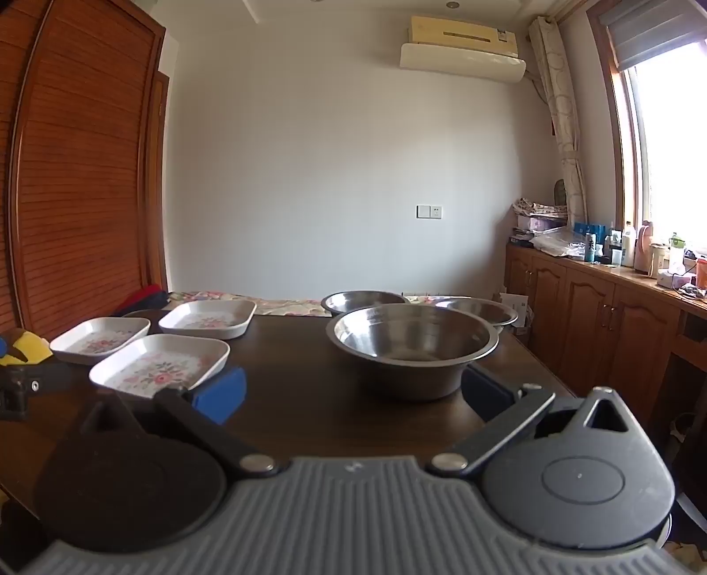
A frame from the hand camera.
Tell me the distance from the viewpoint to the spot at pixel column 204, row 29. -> The distance between the lens and the spot at pixel column 204, row 29 is 1.78 m.
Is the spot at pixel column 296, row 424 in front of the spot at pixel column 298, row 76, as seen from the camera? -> Yes
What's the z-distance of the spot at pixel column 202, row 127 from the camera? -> From where the picture was taken, the spot at pixel column 202, row 127 is about 2.00 m away.
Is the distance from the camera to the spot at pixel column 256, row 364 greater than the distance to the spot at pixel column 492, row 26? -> No
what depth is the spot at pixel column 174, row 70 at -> The spot at pixel column 174, row 70 lies at roughly 1.87 m from the camera.
